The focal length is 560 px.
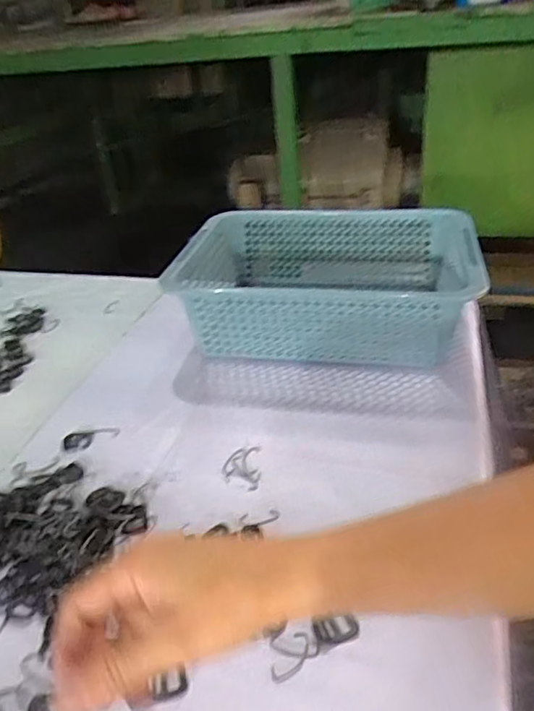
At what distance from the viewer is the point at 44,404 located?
0.694 m

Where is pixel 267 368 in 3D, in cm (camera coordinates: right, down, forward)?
(0.0, 1.7, 72.7)

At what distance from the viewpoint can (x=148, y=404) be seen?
68.9cm

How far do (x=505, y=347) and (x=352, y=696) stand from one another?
731 mm

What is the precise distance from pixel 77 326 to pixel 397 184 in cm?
147.9

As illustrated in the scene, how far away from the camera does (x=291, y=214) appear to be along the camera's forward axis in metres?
0.890

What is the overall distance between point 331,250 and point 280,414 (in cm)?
35.5

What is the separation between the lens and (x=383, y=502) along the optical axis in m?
0.535

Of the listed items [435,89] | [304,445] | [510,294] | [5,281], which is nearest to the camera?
[304,445]

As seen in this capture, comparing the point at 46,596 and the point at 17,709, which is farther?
the point at 46,596

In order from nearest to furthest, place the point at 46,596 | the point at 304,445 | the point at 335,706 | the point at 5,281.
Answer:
the point at 335,706 < the point at 46,596 < the point at 304,445 < the point at 5,281

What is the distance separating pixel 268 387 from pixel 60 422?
0.251 metres

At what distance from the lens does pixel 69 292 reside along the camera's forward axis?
0.977 metres

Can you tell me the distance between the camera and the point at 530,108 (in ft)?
4.901

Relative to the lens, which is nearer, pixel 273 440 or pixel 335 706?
pixel 335 706

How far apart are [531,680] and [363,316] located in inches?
15.29

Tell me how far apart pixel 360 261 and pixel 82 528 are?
586mm

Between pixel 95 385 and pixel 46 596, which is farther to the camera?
pixel 95 385

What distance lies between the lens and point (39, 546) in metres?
0.500

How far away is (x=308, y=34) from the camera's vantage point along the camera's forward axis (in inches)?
51.44

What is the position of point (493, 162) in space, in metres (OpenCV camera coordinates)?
(0.662, -0.563, 1.637)

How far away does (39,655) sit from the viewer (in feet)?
1.378

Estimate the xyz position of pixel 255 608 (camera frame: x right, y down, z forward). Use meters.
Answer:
(-0.005, 0.113, 0.251)
